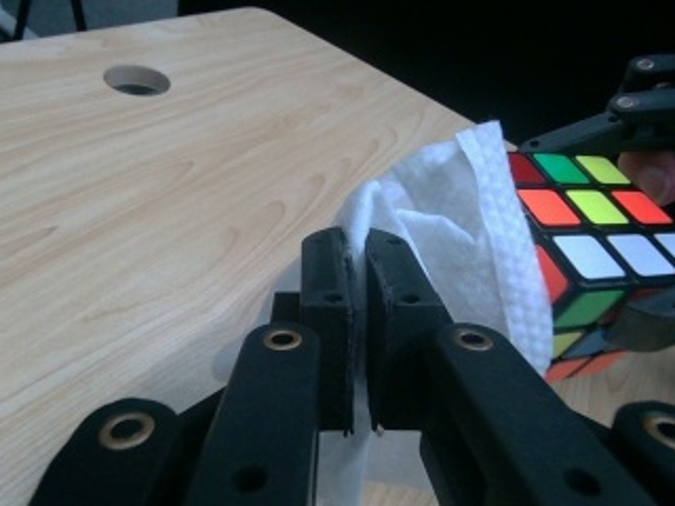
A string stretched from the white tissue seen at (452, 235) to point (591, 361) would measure 8 cm.
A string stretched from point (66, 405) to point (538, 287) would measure 17 cm.
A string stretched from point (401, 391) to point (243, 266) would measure 18 cm.
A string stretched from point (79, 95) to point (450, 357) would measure 34 cm.
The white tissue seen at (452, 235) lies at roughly 11 cm from the camera.
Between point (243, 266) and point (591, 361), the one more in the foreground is point (591, 361).
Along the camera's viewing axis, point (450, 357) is 7 cm out.
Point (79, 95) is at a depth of 31 cm.
